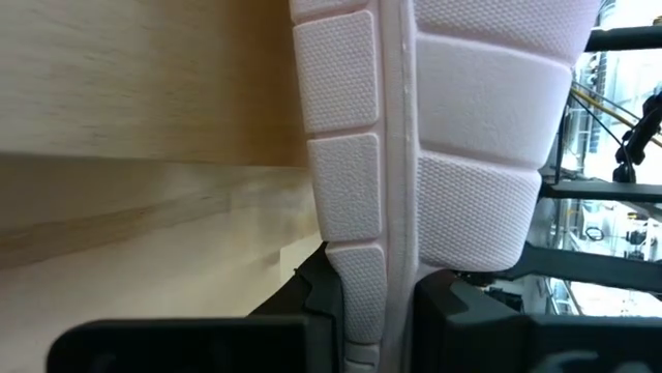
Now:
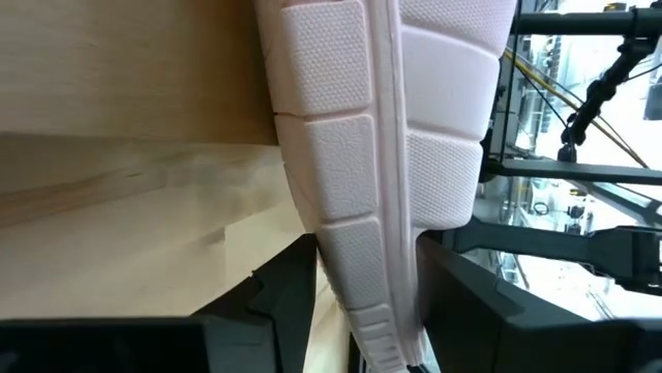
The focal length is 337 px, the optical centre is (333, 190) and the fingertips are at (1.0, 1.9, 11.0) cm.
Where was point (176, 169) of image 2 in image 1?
[239, 193]
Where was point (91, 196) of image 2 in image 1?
[169, 217]
